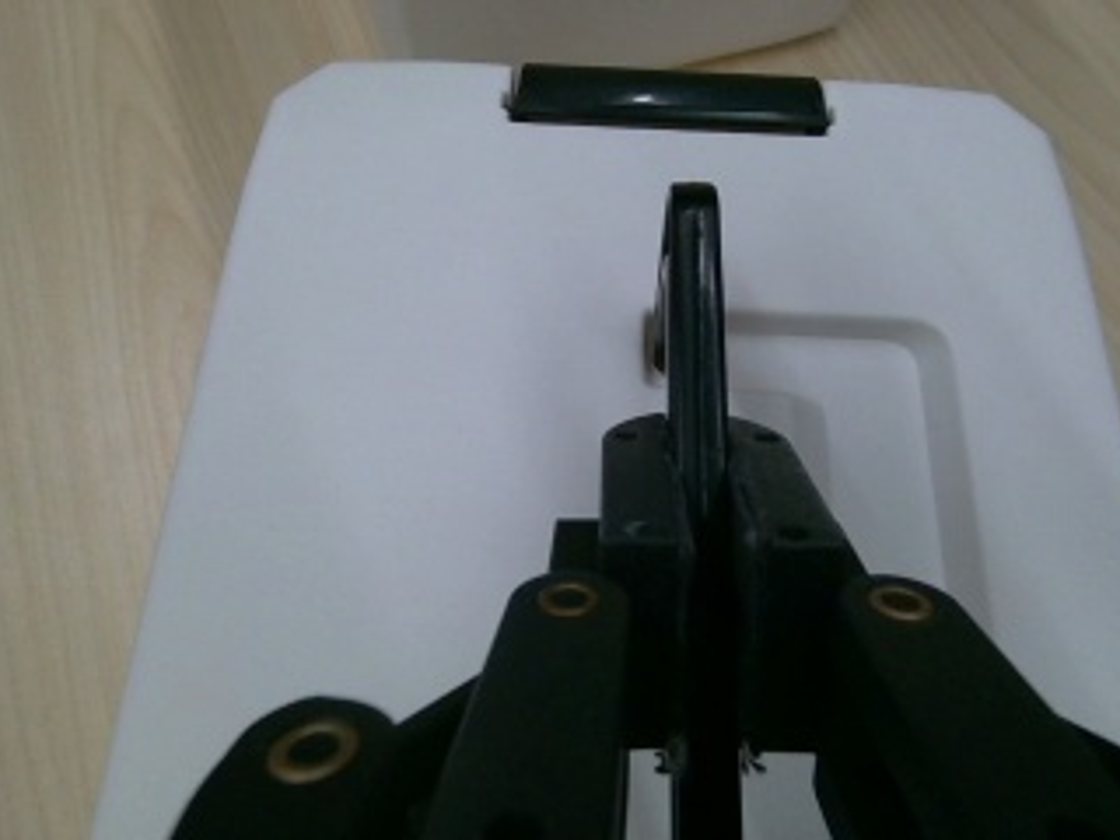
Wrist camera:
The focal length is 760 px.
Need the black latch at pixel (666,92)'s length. 2.7 inches.
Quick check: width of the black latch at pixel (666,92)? 0.5 inches.
